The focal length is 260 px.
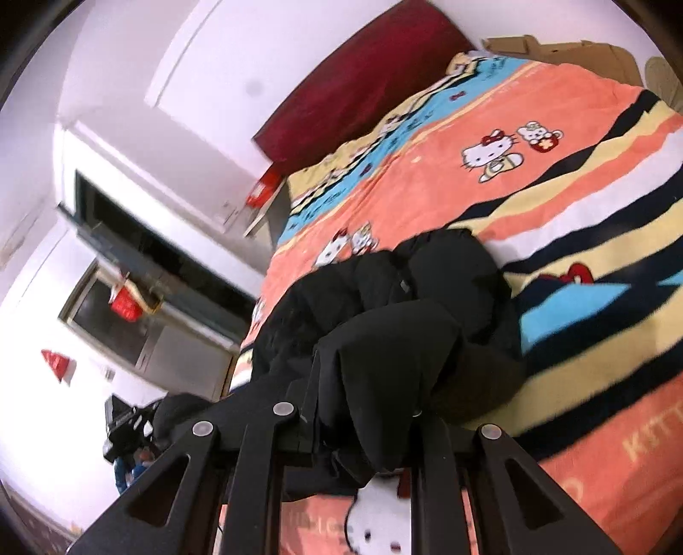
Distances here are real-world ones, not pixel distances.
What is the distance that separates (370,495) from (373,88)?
1623 mm

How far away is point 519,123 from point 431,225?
369 millimetres

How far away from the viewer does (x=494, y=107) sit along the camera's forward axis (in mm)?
547

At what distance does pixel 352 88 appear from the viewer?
1151 millimetres

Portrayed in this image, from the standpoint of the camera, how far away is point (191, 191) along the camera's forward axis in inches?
53.70

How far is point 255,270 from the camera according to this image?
157.4cm

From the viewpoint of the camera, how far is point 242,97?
1330 millimetres

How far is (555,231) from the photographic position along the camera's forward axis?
0.881 ft

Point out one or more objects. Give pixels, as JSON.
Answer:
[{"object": "blanket", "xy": [576, 222]}, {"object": "dark window", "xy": [141, 255]}]

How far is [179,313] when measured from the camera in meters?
2.189

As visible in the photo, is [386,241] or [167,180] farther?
[167,180]

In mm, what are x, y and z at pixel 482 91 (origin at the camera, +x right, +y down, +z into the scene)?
(485, -715, 645)

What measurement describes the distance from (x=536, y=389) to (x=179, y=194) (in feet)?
5.826

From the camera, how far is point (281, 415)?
0.075m

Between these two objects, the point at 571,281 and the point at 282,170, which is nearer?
the point at 571,281

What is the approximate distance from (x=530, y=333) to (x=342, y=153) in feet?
4.680

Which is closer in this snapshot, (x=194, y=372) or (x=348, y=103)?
(x=348, y=103)

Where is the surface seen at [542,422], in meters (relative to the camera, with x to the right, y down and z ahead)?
(0.171, 0.115, 0.161)
